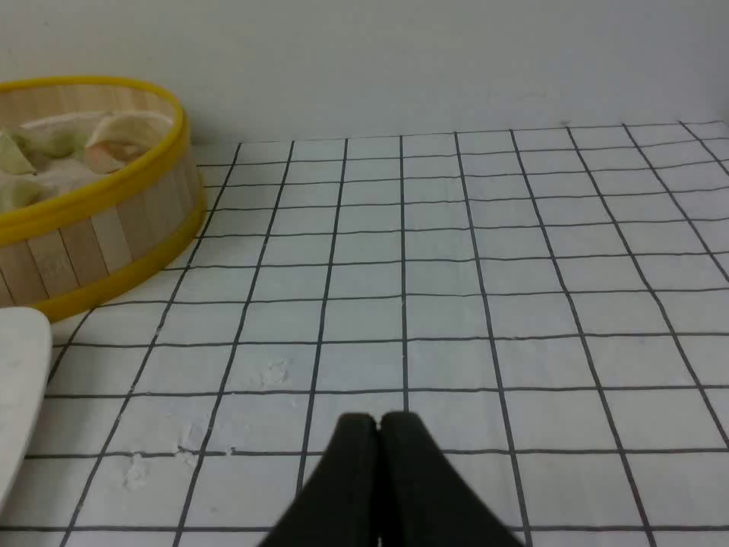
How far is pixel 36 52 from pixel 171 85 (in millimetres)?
113

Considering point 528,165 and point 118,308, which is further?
point 528,165

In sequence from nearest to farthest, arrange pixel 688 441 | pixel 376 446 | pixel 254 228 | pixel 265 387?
pixel 376 446 → pixel 688 441 → pixel 265 387 → pixel 254 228

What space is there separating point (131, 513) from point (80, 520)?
0.072 ft

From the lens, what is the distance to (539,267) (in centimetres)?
43.2

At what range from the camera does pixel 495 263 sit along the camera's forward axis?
17.23 inches

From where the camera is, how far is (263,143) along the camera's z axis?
0.621 m

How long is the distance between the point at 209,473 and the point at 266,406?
46 millimetres

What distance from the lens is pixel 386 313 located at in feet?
1.314

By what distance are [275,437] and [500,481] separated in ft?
0.346

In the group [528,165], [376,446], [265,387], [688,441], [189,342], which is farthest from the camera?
[528,165]

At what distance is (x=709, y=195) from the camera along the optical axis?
1.624 feet

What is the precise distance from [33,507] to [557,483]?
228mm

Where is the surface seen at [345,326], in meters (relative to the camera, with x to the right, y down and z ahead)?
(-0.011, 0.030, 0.393)

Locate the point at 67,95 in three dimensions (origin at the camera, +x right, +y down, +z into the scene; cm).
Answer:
(-25.1, -15.1, 58.6)

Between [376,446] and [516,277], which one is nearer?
[376,446]

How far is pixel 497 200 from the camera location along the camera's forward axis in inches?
19.91

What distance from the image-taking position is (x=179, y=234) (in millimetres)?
469

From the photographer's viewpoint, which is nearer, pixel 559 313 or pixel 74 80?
pixel 559 313

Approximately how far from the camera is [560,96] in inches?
23.35

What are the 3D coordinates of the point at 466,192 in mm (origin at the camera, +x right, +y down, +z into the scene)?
(77, -61, 520)

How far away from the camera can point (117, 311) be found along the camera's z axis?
1.362 ft

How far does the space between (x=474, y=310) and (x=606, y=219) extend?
139 millimetres
